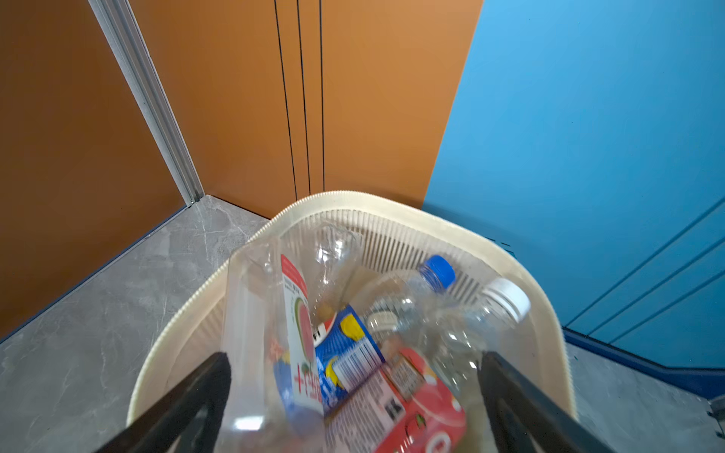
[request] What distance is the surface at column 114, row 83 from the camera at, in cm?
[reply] Its depth is about 50.7 cm.
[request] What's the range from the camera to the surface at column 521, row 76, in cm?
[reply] It's about 30.1 cm away.
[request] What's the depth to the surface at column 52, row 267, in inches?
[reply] 19.9 in from the camera.
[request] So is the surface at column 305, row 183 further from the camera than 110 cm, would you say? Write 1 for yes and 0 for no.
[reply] 0
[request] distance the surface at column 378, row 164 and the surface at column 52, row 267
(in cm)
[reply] It comes to 66.9 cm.
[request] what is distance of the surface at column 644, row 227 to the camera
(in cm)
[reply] Maybe 34.0 cm.
